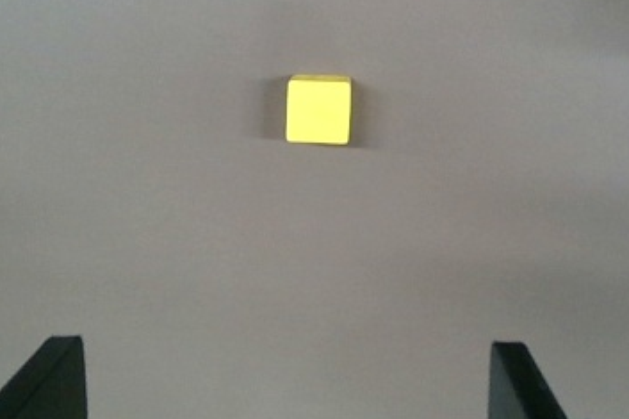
The approach depth from the fingertips to the yellow block near (318, 97) is about thirty-eight centimetres.
